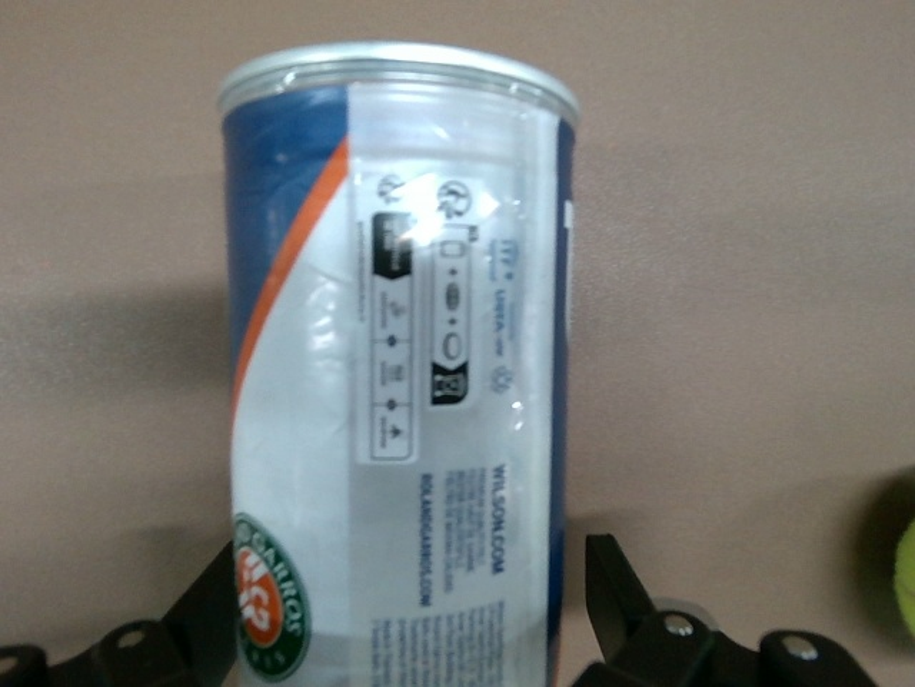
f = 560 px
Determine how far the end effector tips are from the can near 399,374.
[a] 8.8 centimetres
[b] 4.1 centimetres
a

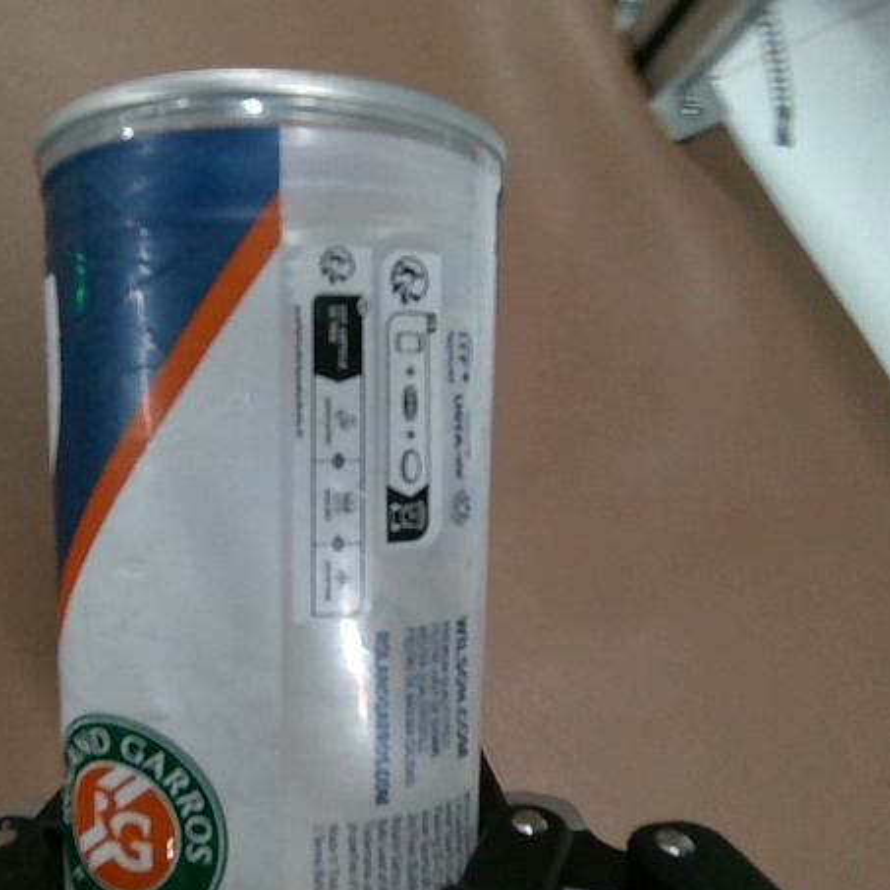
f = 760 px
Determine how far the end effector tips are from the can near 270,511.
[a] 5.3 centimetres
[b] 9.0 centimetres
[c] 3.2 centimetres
b

